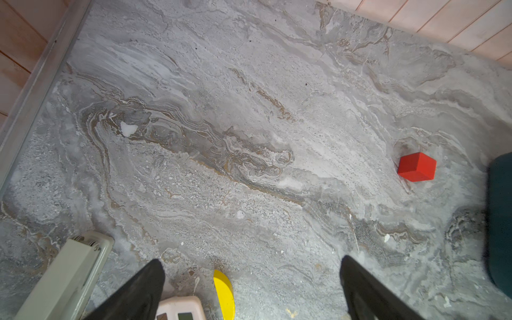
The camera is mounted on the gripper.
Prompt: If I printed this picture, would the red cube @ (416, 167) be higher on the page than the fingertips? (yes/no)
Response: Yes.

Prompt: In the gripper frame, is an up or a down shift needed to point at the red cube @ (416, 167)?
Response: Move the gripper down.

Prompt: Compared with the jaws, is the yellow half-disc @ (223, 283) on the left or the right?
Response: Left for the yellow half-disc @ (223, 283).

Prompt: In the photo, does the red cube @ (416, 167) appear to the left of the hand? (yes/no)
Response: No.

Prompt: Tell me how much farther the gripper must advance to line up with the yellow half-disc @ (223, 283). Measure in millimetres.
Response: About 54 millimetres, forward only.

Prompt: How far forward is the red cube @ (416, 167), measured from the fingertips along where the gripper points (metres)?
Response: 0.161 metres forward.

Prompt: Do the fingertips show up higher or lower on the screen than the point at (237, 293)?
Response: The fingertips are higher in the frame.

